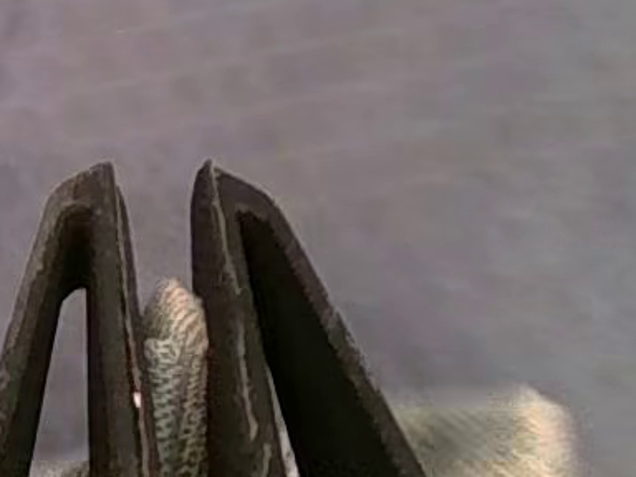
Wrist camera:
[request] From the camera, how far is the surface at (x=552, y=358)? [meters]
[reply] ~0.154 m
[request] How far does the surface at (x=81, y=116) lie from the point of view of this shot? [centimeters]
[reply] ~16.1 cm
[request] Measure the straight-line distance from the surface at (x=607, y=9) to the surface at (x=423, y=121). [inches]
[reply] ~1.2 in
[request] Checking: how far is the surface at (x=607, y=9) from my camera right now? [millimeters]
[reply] ~167 mm
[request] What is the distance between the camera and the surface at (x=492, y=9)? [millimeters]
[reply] ~167 mm
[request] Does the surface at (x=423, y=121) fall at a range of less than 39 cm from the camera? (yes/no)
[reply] yes
